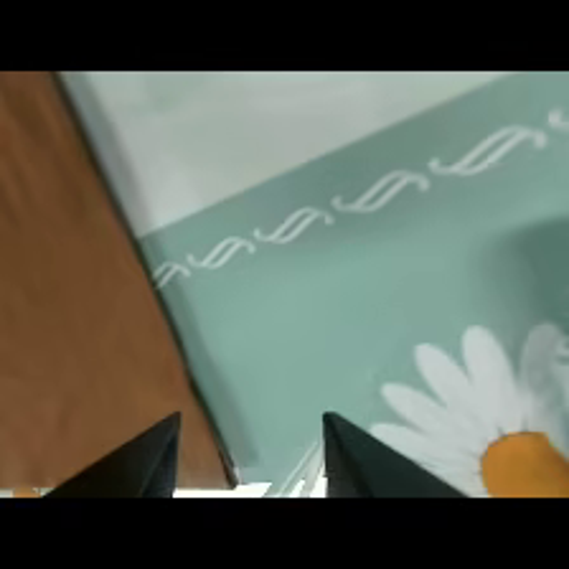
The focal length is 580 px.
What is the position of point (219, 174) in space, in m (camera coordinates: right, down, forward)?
(-0.011, -0.056, 0.230)

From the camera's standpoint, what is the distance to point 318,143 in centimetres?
20.8

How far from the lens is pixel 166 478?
17.2 cm

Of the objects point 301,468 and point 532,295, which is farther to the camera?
point 301,468

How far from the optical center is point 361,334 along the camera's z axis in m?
0.230

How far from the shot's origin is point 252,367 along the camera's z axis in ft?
0.863

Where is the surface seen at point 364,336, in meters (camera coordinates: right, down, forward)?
(0.046, 0.008, 0.230)

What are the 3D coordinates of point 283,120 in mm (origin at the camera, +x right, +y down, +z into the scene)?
(13, -71, 210)

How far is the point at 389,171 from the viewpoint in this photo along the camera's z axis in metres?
0.201

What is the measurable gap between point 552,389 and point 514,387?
0.012 metres

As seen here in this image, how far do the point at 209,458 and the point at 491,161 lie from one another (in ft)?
0.632

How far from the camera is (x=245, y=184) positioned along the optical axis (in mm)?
227

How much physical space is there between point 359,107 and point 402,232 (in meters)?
0.045

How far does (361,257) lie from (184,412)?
0.127 metres

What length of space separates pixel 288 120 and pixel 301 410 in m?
0.123

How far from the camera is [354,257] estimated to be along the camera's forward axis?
21.9cm

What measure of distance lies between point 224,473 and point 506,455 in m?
0.138

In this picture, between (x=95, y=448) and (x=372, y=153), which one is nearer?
(x=372, y=153)

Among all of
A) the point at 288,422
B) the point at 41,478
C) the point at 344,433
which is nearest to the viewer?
the point at 344,433

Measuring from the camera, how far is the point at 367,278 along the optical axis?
0.219 meters

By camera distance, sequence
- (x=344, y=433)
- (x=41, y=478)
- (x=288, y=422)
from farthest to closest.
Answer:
(x=41, y=478)
(x=288, y=422)
(x=344, y=433)

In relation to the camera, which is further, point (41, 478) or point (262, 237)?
point (41, 478)

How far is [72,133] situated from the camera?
0.831 feet
